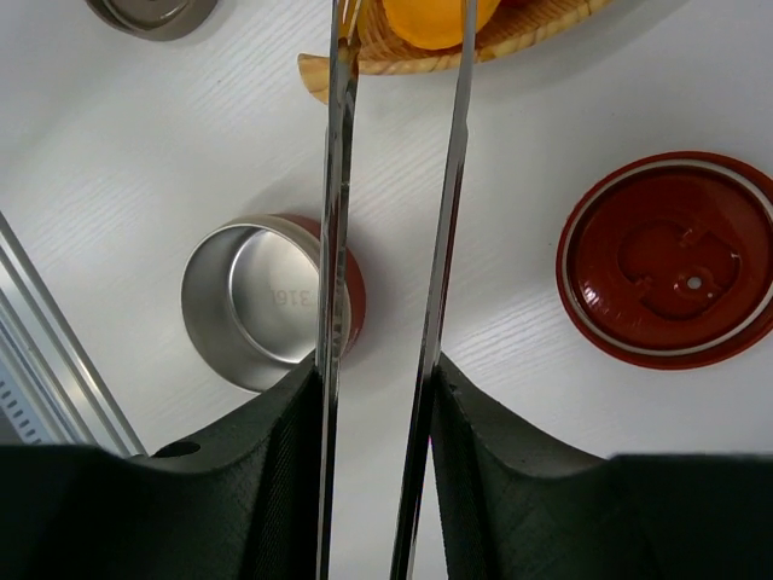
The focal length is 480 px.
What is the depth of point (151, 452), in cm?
42.1
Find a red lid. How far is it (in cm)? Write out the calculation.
Position in the image: (664, 265)
Edge pixels: (664, 155), (664, 369)
Size in pixels = 369 - 155 = 214 px
Actual size ≈ 11.8 cm
Depth = focal length * actual size / size in pixels = 480 * 11.8 / 214 = 26.5 cm
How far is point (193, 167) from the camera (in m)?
0.341
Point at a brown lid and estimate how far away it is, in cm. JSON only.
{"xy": [146, 18], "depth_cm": 31.7}
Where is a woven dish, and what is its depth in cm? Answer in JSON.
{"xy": [516, 29], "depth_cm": 23.9}
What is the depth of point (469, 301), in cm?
30.3
